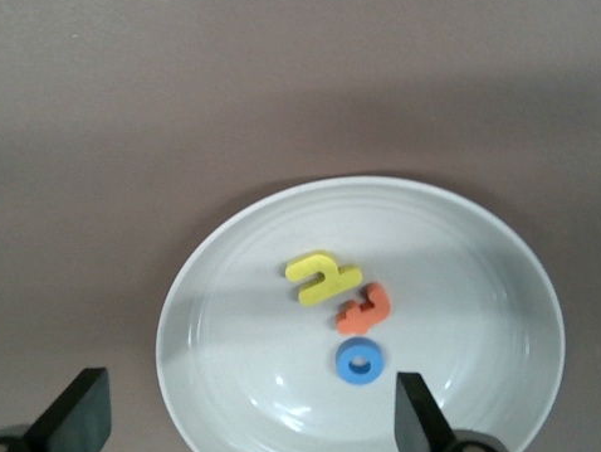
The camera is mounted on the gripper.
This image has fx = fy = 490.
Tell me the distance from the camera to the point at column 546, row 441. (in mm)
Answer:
286 millimetres
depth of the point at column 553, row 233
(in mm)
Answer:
241 millimetres
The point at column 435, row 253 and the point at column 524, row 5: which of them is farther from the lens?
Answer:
the point at column 435, row 253
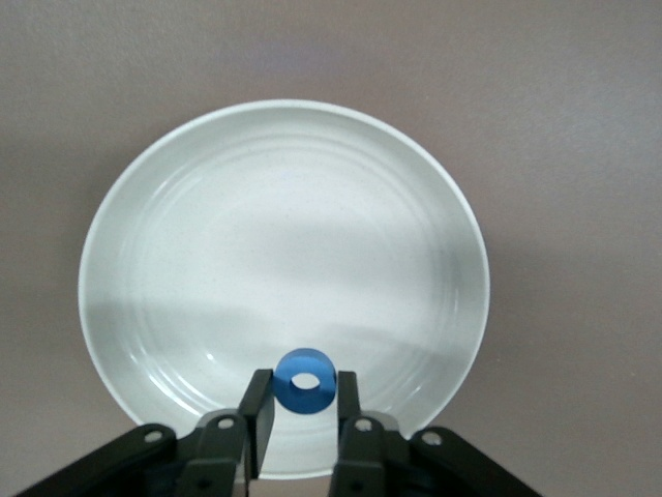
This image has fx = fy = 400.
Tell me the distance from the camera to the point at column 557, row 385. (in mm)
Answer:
250 millimetres
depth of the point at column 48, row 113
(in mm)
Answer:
185 millimetres
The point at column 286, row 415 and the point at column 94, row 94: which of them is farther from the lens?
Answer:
the point at column 286, row 415
